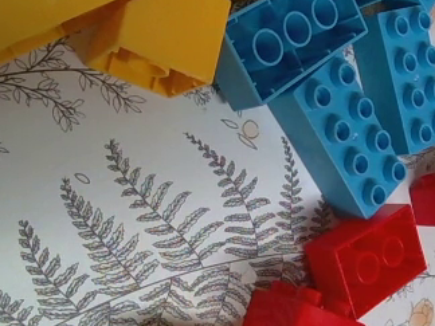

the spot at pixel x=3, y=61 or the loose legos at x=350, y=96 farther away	The loose legos at x=350, y=96.
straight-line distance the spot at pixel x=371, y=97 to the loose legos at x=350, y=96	0.032 m.
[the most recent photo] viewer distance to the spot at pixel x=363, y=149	0.212 m.
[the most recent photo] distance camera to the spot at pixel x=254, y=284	0.206 m.
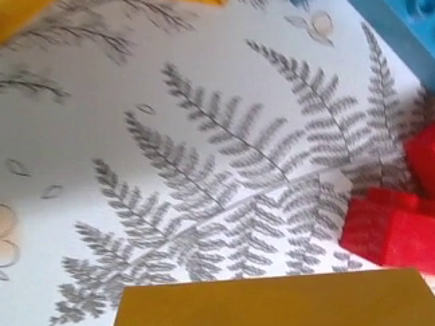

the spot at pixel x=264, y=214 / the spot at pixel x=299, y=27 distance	0.066 m.
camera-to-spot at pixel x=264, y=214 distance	0.183 m.
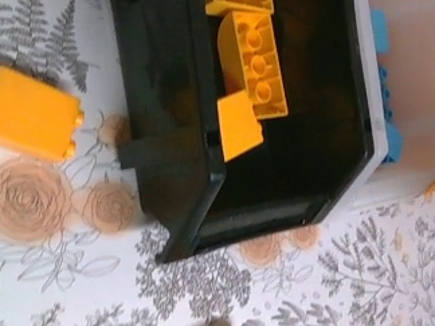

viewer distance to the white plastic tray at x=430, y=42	0.379 m.
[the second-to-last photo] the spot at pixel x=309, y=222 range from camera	0.186 m.
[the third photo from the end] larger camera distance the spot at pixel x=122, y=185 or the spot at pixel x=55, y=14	The spot at pixel x=122, y=185.
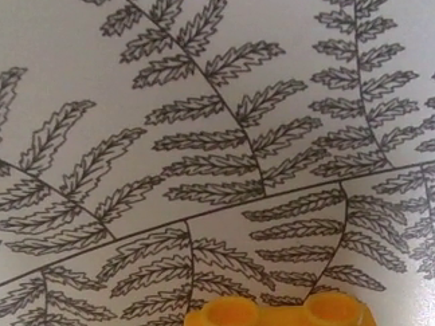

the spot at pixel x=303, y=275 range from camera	0.087 m.
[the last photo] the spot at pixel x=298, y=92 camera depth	0.077 m.
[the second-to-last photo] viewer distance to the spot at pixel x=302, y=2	0.318 m.
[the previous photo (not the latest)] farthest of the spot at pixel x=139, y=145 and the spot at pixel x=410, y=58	The spot at pixel x=410, y=58.
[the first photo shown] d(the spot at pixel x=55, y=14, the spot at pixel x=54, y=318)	0.092 m.
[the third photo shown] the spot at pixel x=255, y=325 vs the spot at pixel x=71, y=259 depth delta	0.066 m.
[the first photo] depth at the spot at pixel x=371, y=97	0.237 m.
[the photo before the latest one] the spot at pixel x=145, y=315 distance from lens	0.283 m.
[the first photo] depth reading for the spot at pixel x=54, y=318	0.169 m.
